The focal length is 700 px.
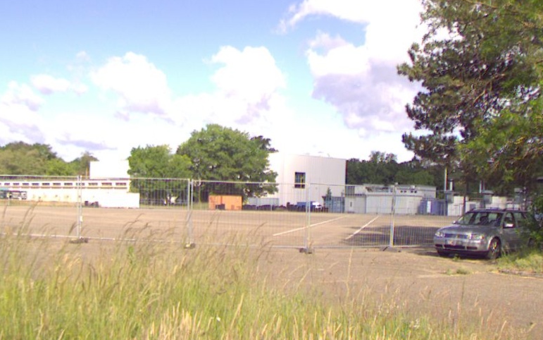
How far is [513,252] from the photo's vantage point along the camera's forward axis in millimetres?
19141

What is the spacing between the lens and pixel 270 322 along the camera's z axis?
6.70 m

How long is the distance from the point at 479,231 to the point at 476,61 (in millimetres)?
7284

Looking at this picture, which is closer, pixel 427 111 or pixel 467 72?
pixel 467 72

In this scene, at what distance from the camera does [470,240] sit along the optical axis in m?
20.1

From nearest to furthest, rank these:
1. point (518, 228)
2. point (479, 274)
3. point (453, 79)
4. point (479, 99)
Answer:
1. point (479, 274)
2. point (518, 228)
3. point (453, 79)
4. point (479, 99)

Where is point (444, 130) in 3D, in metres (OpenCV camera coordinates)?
(5.85, -1.27, 24.53)

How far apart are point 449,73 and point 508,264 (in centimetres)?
836

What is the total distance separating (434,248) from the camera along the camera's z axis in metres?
23.8

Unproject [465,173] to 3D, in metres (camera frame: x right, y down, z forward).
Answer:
(6.89, 0.16, 25.63)

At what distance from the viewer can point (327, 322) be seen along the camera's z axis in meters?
6.33

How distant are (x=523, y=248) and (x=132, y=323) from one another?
15153 mm

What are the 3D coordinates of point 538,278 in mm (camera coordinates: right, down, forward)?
(5663, 2253, 15292)

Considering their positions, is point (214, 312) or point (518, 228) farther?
point (518, 228)

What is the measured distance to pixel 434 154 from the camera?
80.1ft

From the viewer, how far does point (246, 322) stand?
20.7ft

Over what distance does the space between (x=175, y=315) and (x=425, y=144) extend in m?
20.4

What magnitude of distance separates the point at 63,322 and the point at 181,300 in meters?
1.03

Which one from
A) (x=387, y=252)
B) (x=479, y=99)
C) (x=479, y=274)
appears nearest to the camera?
(x=479, y=274)

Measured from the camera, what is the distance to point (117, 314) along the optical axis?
5.08m

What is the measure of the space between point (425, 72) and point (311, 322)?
67.8 ft

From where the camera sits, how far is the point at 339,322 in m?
6.38

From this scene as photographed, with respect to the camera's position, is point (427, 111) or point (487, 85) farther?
point (427, 111)
